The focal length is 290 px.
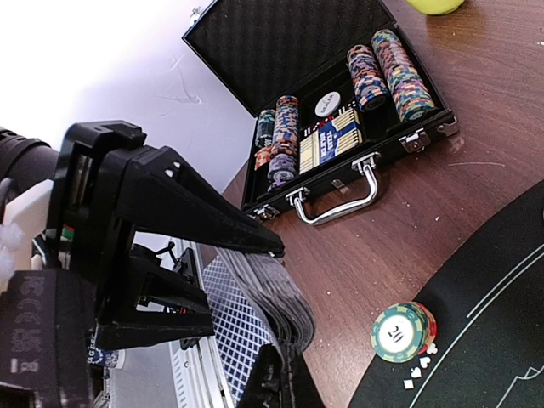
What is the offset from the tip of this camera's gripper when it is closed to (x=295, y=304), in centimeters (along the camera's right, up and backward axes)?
(0.6, 1.7, -1.0)

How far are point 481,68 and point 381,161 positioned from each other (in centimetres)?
16.4

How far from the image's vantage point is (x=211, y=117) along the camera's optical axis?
1.799ft

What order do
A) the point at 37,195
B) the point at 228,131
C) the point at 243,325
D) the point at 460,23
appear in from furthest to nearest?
the point at 228,131, the point at 460,23, the point at 243,325, the point at 37,195

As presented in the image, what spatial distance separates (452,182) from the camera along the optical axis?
0.225 m

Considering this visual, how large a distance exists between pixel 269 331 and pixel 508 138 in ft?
0.828

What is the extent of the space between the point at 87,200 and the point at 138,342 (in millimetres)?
72

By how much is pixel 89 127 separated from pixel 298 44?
40.5cm

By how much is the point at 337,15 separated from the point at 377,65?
0.362 feet

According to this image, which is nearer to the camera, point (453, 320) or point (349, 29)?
point (453, 320)

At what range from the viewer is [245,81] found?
474mm

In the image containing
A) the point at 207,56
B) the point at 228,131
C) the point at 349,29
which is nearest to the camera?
the point at 349,29

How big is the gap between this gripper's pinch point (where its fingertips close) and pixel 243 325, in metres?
0.022

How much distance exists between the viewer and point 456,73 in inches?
10.40

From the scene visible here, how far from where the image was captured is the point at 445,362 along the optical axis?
0.527ft

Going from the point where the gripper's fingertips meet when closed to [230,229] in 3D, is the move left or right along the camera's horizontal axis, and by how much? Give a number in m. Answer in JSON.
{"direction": "left", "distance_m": 0.020}

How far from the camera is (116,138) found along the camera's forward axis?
100 millimetres

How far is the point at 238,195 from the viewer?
1.644 ft

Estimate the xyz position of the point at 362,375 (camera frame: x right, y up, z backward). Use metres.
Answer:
(0.072, -0.145, -0.205)

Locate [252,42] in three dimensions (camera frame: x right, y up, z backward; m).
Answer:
(-0.038, 0.261, -0.425)

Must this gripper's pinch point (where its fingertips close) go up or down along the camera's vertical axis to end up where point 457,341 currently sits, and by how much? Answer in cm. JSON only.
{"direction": "down", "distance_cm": 4.5}

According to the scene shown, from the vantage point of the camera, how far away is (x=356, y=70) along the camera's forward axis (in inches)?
13.03

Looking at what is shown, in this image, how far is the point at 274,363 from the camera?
79 millimetres

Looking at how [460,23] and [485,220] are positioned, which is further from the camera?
[460,23]

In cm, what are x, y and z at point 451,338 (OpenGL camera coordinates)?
(12.8, -9.9, -16.7)

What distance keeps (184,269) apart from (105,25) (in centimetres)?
47.3
